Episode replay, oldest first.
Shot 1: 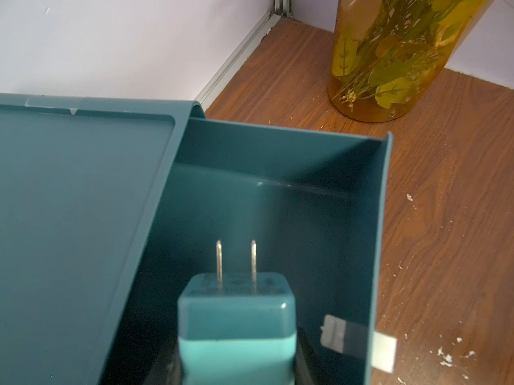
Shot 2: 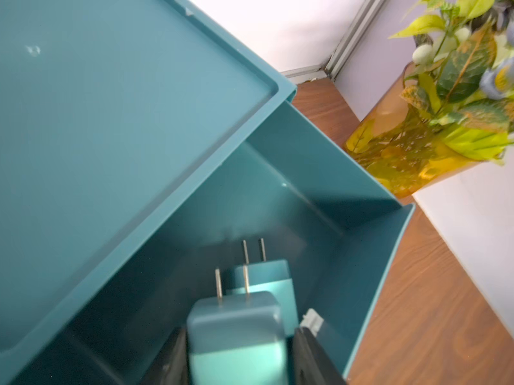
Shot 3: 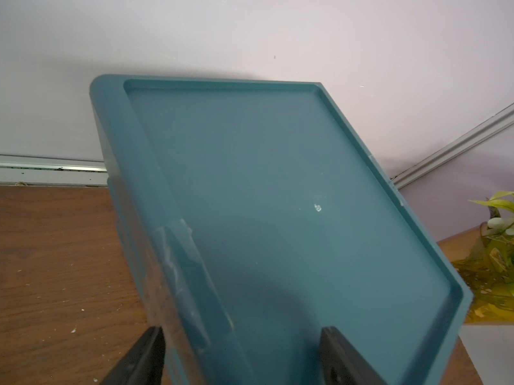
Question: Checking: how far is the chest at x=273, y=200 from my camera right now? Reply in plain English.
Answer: Maybe 128 mm.

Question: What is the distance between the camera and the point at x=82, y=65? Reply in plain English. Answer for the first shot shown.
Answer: It's about 252 mm away.

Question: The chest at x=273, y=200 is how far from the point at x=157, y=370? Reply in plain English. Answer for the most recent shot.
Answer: About 91 mm.

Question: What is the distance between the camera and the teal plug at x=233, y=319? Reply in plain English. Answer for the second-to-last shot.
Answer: 79 mm.

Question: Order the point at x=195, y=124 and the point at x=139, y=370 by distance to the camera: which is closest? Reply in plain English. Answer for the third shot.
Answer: Pretty sure it's the point at x=139, y=370.

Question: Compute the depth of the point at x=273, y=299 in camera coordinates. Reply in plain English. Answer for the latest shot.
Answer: Its depth is about 99 mm.

